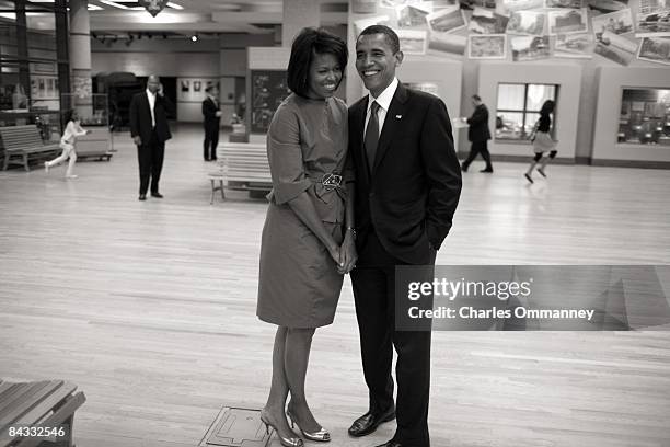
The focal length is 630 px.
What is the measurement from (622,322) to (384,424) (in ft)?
6.19

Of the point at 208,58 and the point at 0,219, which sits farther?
the point at 208,58

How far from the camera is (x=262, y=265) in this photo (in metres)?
2.77

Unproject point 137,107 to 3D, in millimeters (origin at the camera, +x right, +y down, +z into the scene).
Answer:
(-2977, -1740, 9555)

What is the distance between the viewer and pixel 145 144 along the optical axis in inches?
382

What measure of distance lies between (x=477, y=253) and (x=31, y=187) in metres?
8.08

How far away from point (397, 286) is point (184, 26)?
2444 centimetres

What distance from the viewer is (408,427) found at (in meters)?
2.80

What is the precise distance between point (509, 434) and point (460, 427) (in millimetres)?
237

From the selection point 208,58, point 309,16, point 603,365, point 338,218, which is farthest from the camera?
point 208,58

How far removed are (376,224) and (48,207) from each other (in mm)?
7822

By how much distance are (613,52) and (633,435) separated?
16.2 metres

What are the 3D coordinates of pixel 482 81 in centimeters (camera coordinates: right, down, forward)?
(402, -387, 1731)

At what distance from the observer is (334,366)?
388 centimetres

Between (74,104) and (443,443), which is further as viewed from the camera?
(74,104)

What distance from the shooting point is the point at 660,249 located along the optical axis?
24.3 ft

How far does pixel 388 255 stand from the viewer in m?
2.73

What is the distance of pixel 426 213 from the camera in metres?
2.69

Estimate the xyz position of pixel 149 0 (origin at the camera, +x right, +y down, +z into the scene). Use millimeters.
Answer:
(-2400, -2881, 8203)

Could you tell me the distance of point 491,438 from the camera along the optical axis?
305 centimetres

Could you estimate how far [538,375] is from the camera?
151 inches

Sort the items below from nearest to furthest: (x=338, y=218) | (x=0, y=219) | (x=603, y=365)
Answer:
(x=338, y=218), (x=603, y=365), (x=0, y=219)
